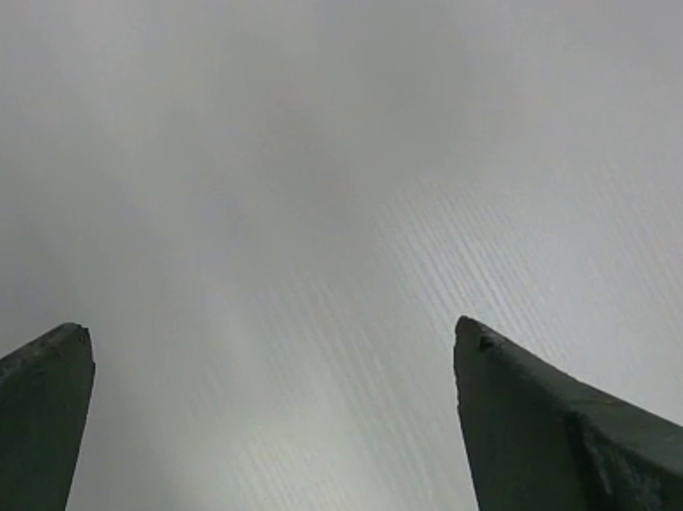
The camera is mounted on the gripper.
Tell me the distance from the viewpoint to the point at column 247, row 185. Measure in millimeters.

320 millimeters.

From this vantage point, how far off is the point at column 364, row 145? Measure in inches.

13.2 inches.

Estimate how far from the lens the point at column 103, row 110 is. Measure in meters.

0.308 meters.

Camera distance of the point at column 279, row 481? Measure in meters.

0.311 meters.

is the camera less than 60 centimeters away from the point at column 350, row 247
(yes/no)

Yes.

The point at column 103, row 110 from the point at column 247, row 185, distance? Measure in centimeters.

7.6 centimeters.

